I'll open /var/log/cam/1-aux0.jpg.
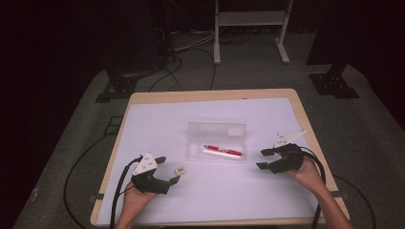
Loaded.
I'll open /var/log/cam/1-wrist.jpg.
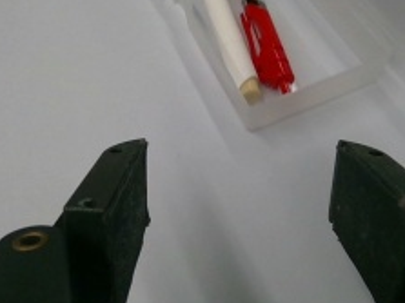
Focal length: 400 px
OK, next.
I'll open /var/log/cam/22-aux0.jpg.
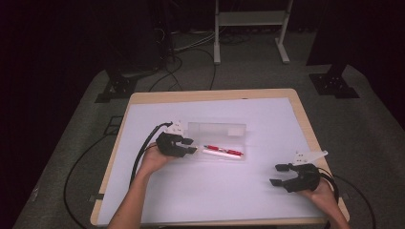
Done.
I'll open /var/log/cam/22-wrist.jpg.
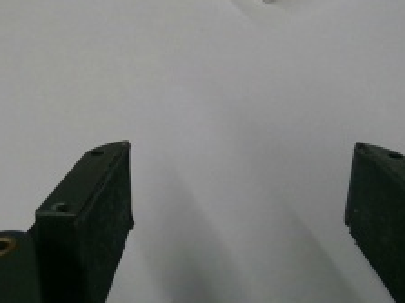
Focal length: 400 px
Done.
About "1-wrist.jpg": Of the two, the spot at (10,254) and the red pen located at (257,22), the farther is the red pen located at (257,22).
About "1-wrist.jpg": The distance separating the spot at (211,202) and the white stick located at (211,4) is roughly 10 centimetres.
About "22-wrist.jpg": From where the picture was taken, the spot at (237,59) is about 16 centimetres away.
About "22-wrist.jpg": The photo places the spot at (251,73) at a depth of 16 centimetres.
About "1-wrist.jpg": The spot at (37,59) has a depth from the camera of 20 centimetres.
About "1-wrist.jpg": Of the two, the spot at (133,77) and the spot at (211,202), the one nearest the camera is the spot at (211,202).
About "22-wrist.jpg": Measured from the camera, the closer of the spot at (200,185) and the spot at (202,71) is the spot at (200,185).
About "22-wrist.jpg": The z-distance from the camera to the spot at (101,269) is 7 centimetres.
